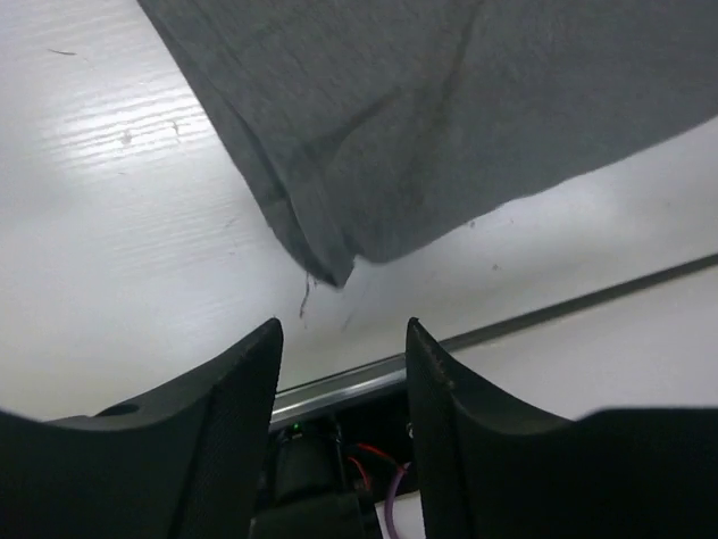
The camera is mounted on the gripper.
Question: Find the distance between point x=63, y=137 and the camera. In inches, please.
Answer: 9.8 inches or so.

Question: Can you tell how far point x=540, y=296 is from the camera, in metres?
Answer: It's about 0.339 metres away.

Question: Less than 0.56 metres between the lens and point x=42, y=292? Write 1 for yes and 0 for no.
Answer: 1

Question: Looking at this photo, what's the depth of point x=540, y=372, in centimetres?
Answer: About 34.7 centimetres from the camera.

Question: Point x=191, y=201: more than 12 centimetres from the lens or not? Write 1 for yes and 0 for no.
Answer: 1

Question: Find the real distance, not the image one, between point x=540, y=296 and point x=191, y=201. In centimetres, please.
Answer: Roughly 25.9 centimetres in a straight line.

